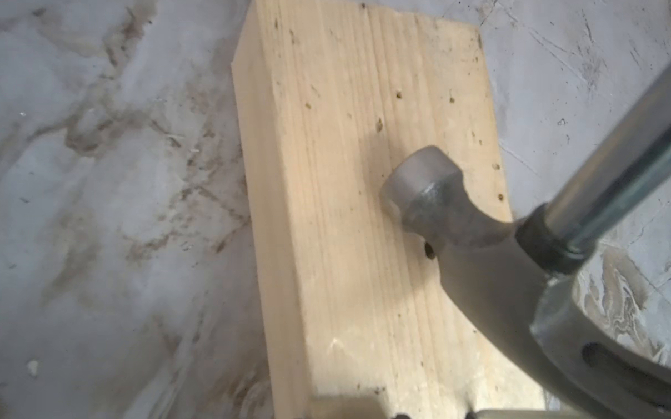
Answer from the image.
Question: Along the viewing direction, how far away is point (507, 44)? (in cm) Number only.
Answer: 20

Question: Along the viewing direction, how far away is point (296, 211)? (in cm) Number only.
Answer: 10

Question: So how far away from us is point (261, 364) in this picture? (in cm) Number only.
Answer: 12

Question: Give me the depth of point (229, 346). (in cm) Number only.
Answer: 12

